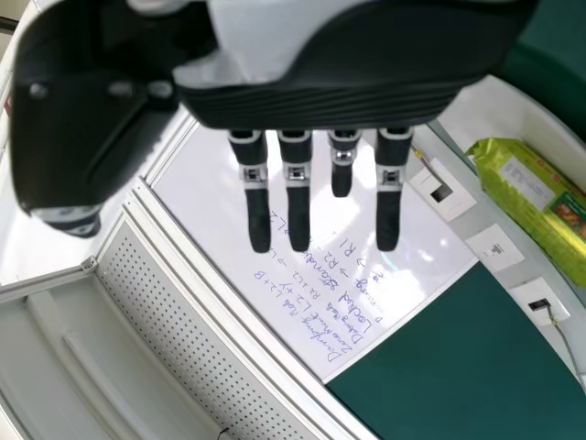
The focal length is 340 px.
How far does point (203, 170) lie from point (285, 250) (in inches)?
10.36

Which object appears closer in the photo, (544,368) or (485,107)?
(485,107)

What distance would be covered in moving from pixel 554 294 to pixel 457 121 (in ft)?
1.362

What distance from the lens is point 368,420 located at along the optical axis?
73.2 cm

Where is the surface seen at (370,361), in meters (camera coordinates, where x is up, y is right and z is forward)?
(-0.310, 0.127, 0.716)

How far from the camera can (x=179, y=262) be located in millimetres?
796

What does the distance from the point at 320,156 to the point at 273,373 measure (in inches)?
20.03

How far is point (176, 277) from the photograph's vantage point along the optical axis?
31.69 inches

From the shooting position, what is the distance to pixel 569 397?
58.9 cm

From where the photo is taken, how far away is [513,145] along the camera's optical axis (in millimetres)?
233

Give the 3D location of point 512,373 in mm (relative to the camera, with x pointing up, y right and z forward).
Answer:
(-328, 427, 626)

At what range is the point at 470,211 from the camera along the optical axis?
582 millimetres

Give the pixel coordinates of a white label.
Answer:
(526, 181)

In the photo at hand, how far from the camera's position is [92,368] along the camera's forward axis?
26.93 inches

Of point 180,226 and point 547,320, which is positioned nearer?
point 547,320

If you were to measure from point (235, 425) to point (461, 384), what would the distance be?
0.591 metres

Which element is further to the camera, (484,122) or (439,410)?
(439,410)

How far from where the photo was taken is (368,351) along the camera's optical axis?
0.719 meters

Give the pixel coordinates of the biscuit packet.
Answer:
(539,228)
